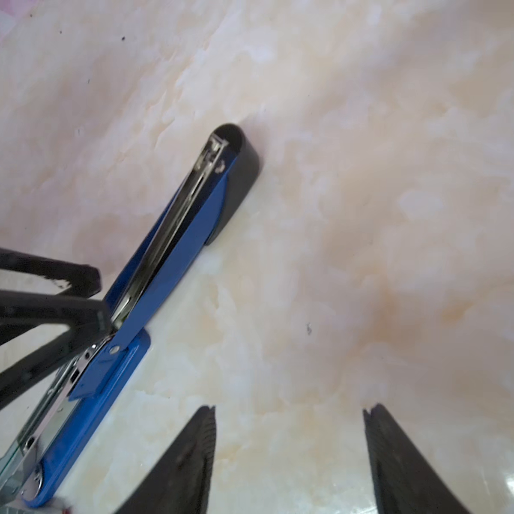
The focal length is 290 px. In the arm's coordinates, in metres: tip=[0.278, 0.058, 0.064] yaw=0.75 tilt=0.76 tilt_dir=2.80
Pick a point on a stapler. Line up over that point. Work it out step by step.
Stapler: at (169, 258)
Going straight down, the gripper lands at: (331, 384)
Error right in the image ≈ -0.086 m
Error up in the image ≈ 0.063 m
Image right, in the arm's axes = (cos(yaw), sin(yaw)) = (cos(0.75), sin(0.75)) = (0.732, 0.682)
Image up, in the arm's axes = (-sin(yaw), cos(yaw)) = (-0.682, 0.732)
Move = error right × image right + error up × image up = -0.086 × (0.732, 0.682) + 0.063 × (-0.682, 0.732) = (-0.106, -0.013) m
New position = tip + move = (0.278, 0.058) + (-0.106, -0.013) = (0.172, 0.045) m
Length of the move = √((-0.106)² + (-0.013)²) = 0.107 m
Lined up already (within 0.02 m)? 0.107 ≥ 0.02, so no
